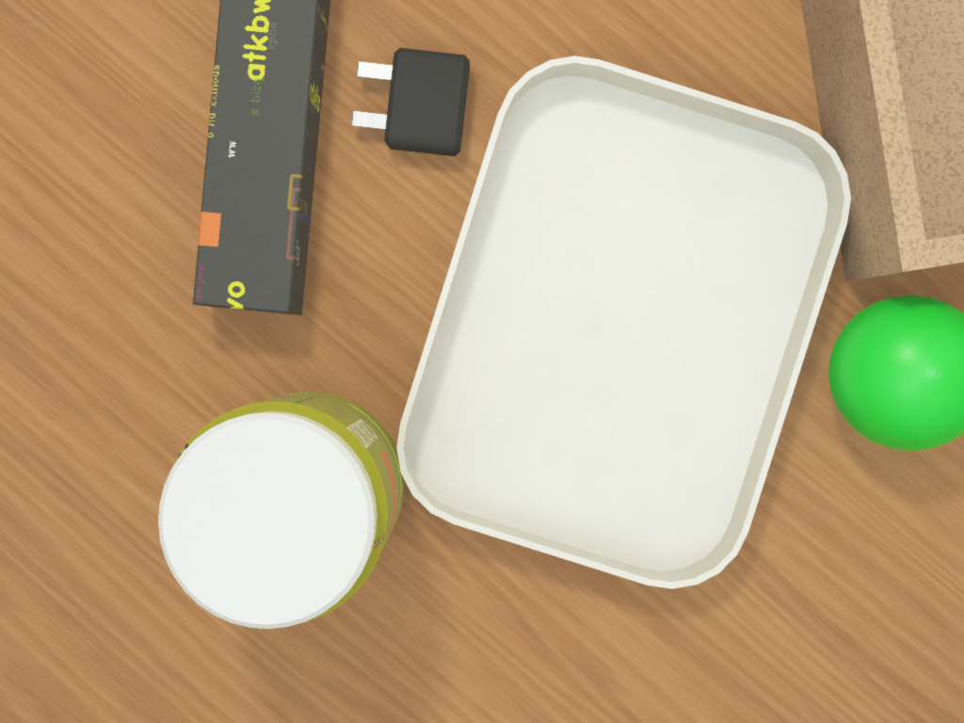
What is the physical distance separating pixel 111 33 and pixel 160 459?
195 millimetres

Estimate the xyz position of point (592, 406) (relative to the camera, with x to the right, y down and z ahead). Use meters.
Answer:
(0.050, 0.020, 0.549)

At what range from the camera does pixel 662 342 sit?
0.549 m

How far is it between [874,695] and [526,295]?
9.56 inches

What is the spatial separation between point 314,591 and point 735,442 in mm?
216

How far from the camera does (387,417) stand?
55.2cm

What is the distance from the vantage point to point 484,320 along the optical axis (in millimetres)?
549

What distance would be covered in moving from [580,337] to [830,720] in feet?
0.689

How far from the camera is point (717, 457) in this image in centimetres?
55.0

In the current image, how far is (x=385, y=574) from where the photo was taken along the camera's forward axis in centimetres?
55.3

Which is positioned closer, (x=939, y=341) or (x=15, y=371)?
(x=939, y=341)

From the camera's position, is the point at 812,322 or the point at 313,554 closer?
the point at 313,554

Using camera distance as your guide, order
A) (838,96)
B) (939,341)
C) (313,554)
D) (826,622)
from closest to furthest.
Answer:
1. (313,554)
2. (939,341)
3. (838,96)
4. (826,622)

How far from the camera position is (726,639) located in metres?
0.554

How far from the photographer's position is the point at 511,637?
0.554m

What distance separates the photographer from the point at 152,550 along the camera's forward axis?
55.3cm

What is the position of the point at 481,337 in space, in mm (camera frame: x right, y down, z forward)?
(0, -11, 549)
